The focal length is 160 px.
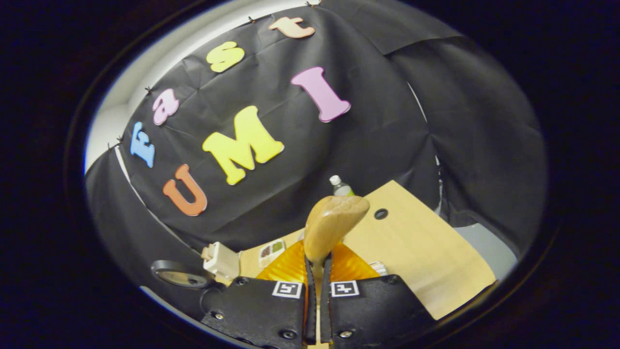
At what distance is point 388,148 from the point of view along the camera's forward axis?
708 mm

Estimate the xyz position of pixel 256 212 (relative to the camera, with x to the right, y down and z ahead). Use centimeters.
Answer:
(-29.3, 20.9, 77.7)

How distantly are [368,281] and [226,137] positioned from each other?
790 mm

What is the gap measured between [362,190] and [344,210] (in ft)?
2.451

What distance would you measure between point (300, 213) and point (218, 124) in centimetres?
67.2

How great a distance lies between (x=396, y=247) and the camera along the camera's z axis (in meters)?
0.364

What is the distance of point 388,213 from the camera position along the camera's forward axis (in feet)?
1.629

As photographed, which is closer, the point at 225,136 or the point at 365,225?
the point at 365,225

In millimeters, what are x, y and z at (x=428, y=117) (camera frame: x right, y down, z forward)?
(631, -370, 596)

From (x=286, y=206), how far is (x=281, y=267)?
0.710 metres

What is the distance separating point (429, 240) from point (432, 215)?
0.333 feet

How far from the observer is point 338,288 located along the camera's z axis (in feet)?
0.198

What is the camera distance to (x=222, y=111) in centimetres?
59.9

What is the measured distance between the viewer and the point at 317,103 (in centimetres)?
61.7

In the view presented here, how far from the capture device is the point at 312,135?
0.671 metres

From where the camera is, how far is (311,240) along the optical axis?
93mm

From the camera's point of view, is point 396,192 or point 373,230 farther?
point 396,192

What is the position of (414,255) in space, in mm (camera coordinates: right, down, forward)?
(281, 240, 303)

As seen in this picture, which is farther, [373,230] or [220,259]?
[220,259]

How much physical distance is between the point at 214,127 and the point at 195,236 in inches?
30.32

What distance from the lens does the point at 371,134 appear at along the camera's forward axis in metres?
0.680
